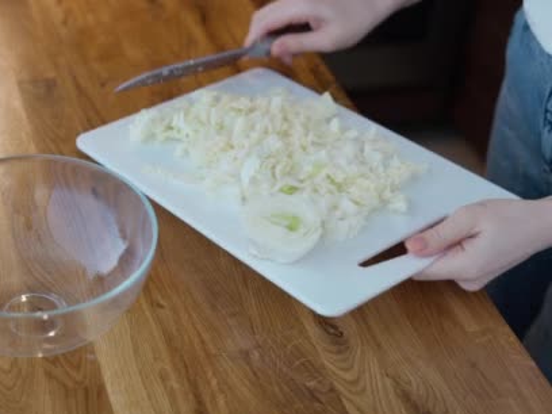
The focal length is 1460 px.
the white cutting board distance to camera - 1193 mm.
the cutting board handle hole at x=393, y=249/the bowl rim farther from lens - The cutting board handle hole.
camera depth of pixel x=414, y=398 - 1121 mm.
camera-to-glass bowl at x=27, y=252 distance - 1236 mm.
